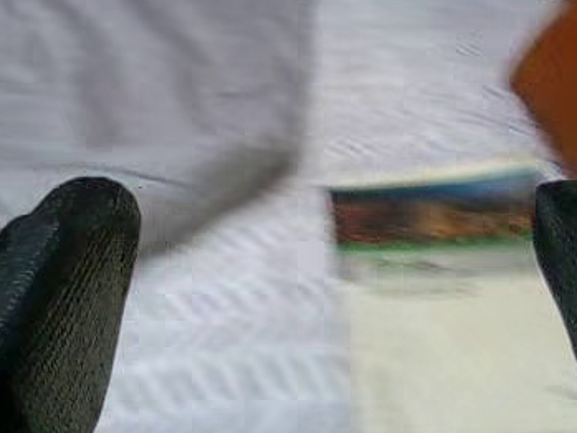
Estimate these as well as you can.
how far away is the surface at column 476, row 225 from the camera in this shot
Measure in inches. 23.0 inches.
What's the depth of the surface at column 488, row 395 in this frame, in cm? 45.5 centimetres.
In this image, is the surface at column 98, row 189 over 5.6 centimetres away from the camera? Yes.
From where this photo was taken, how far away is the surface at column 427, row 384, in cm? 46.3 centimetres.
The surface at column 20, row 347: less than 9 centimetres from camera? Yes.
